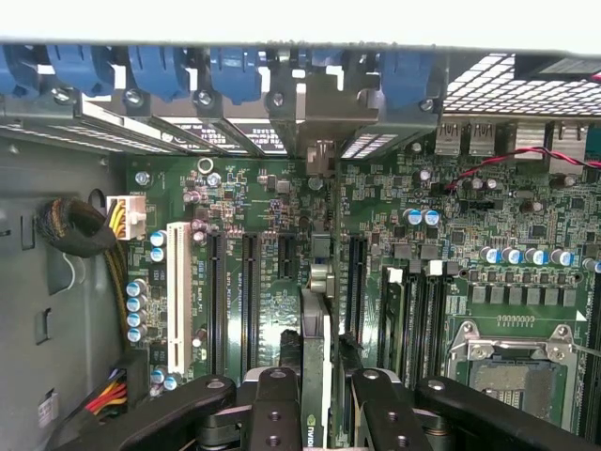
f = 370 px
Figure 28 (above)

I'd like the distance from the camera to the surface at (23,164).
Close to 146 millimeters.

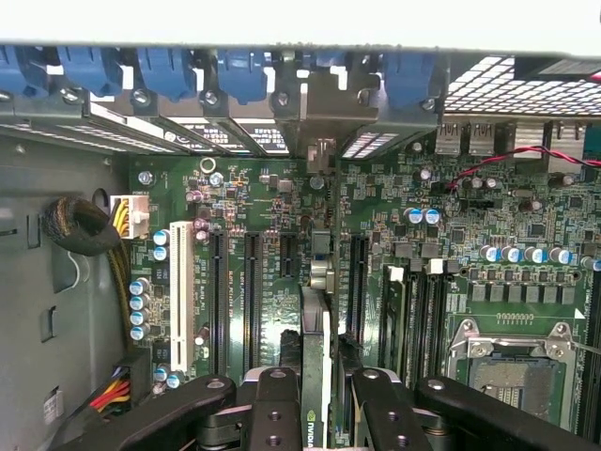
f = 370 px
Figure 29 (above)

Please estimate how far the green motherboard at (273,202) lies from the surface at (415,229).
Around 84 millimeters.

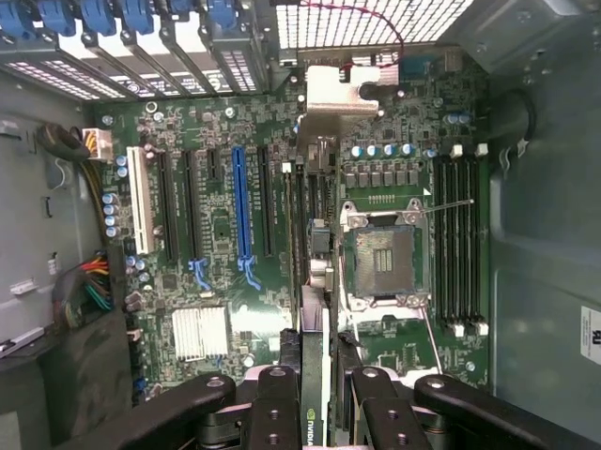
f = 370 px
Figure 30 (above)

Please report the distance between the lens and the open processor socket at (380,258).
Close to 311 millimeters.

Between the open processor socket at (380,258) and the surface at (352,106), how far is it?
211 millimeters or so.

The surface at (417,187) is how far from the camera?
Its depth is about 308 millimeters.

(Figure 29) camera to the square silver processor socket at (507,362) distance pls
The camera is 218 millimeters from the square silver processor socket at (507,362).

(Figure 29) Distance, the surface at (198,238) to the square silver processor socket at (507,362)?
~196 millimeters

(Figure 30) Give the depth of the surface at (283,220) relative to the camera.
Its depth is about 307 millimeters.

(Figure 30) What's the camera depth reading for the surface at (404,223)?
I'd say 309 millimeters.

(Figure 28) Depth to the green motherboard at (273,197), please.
The green motherboard at (273,197) sits about 213 millimeters away.

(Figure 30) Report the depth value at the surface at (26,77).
It's 224 millimeters away.

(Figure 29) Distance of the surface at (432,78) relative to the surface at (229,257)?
Estimated: 153 millimeters.

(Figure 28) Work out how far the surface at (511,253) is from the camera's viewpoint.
Looks like 206 millimeters.

